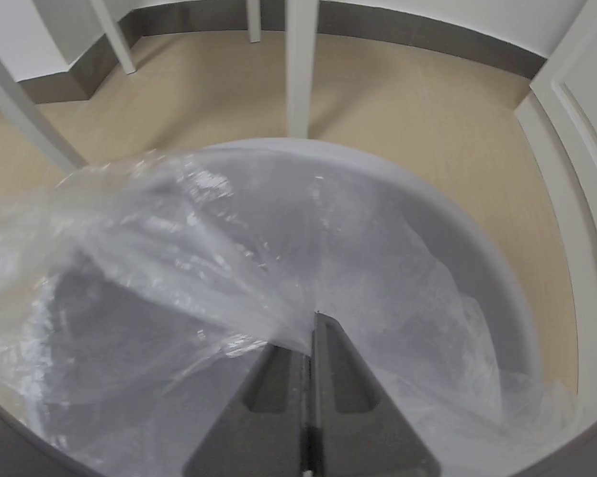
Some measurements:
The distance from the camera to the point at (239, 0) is 424 millimetres.
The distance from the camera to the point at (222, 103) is 418 millimetres.
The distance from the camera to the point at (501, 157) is 395 millimetres.
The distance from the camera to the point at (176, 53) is 476 millimetres.
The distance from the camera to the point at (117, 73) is 457 millimetres.
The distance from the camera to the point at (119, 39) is 364 millimetres.
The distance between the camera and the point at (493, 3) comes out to 331 millimetres.
